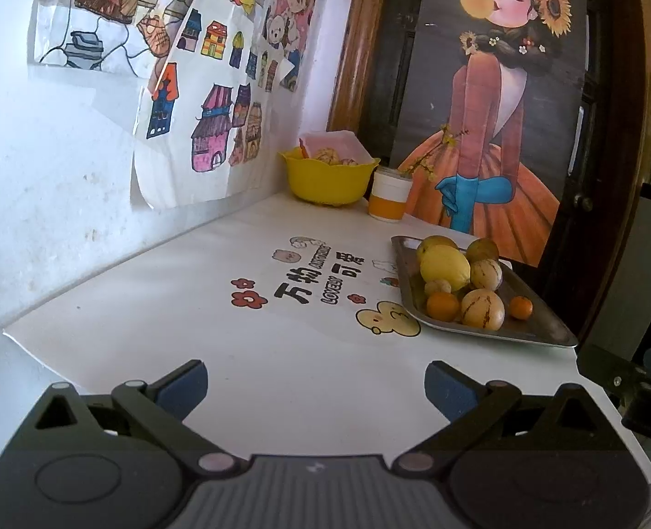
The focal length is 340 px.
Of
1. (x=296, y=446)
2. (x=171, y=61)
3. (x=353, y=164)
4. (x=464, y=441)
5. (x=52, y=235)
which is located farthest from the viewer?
(x=353, y=164)

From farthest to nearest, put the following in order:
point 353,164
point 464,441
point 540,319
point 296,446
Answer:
point 353,164 > point 540,319 > point 296,446 > point 464,441

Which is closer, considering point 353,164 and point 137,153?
point 137,153

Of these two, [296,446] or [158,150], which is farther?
[158,150]

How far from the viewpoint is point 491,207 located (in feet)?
3.20

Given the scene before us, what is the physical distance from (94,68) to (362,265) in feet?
1.17

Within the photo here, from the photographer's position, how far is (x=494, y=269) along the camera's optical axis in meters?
0.39

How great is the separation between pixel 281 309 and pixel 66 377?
17.6 cm

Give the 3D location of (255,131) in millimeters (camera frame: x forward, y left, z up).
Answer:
(522, 114, 219)

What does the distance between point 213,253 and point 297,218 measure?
23.8 centimetres

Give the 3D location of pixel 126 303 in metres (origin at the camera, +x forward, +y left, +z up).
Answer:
(0.224, 0.150, -0.028)

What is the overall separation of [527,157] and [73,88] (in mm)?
1118

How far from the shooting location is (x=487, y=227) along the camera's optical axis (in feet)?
3.28

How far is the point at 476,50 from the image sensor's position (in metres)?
0.82

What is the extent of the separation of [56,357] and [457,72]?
3.637 ft

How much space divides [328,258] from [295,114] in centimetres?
47.2

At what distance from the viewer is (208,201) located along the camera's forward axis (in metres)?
0.45

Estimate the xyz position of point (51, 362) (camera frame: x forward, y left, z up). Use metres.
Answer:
(0.143, 0.158, -0.055)

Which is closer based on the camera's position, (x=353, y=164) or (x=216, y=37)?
(x=216, y=37)

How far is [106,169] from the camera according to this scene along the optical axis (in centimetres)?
23.7

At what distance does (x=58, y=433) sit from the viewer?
0.164 ft

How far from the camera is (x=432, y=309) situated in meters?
0.31

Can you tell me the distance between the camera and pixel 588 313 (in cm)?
80.9
